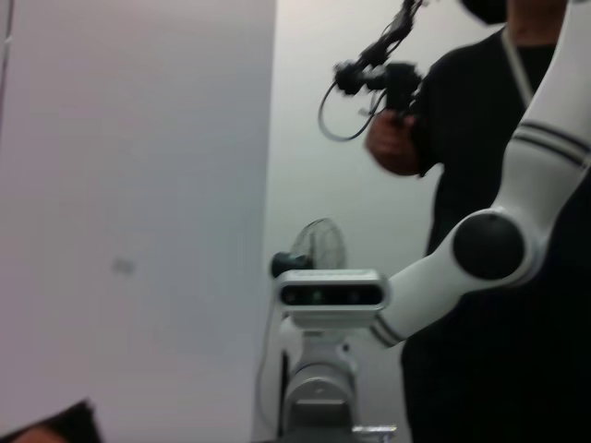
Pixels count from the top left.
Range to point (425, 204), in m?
2.504 m
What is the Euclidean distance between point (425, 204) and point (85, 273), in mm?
1908 mm
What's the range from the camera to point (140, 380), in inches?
33.2 in
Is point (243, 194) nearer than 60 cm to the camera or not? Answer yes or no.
no
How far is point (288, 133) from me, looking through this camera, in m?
2.456 m
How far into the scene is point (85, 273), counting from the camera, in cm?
82.9 cm
